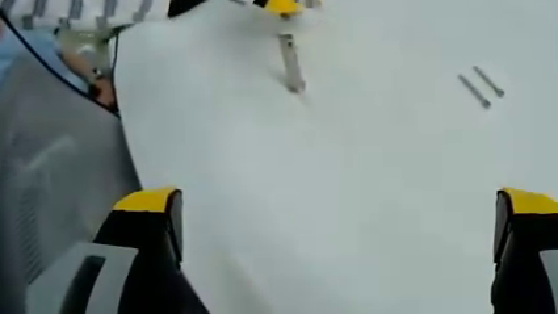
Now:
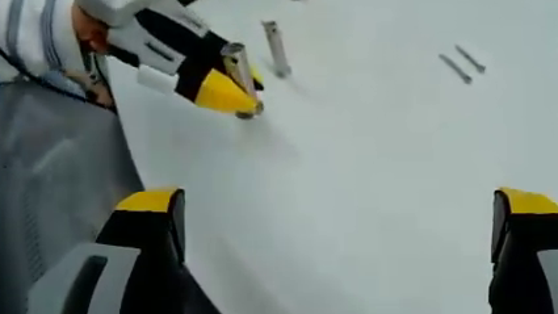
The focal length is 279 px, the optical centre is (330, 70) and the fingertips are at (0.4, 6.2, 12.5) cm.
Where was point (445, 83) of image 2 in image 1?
[460, 104]
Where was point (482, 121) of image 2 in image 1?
[497, 146]
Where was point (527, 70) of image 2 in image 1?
[542, 93]
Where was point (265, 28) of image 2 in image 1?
[280, 40]
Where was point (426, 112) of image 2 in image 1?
[441, 135]
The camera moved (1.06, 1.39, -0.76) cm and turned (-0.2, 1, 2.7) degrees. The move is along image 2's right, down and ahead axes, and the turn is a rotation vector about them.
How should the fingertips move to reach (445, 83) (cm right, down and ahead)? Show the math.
Match in image 1: (460, 104)
Lens distortion: too large to triangulate
Depth by eye ≈ 26.3 cm
Right of the camera ≈ 11.6 cm
Down from the camera ≈ 1.3 cm
Offset = (right, down, depth) − fingertips = (11.6, 1.3, 26.3) − (0.4, 6.2, 12.5) = (11.2, -4.9, 13.8) cm
Is that point where the fingertips would close? no
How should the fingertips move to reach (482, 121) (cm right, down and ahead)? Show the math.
Match in image 1: (497, 146)
Lens distortion: too large to triangulate
Depth by eye ≈ 22.2 cm
Right of the camera ≈ 13.7 cm
Down from the camera ≈ 4.6 cm
Offset = (right, down, depth) − fingertips = (13.7, 4.6, 22.2) − (0.4, 6.2, 12.5) = (13.3, -1.6, 9.7) cm
Is that point where the fingertips would close? no
